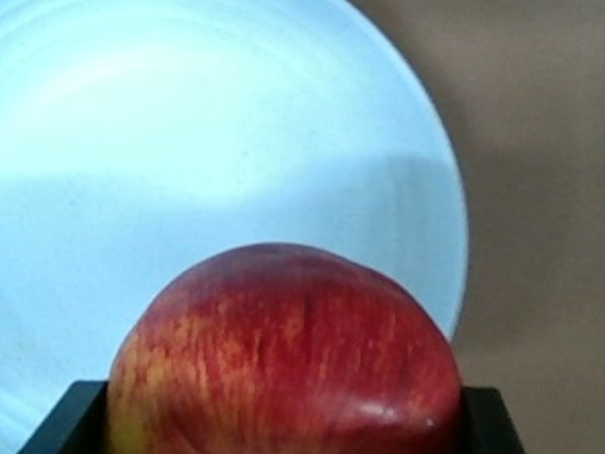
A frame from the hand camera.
Prompt: Next: the apple seen at x=282, y=418 or point x=233, y=218, which is closer to the camera?
Response: the apple seen at x=282, y=418

Prompt: Next: the blue plate seen at x=84, y=163 or point x=341, y=436, which is closer to the camera?
Response: point x=341, y=436

Prompt: What depth would a depth sensor at the camera report for point x=282, y=216?
Response: about 0.264 metres

Prompt: Let me know the depth of point x=471, y=277.
Response: about 0.280 metres

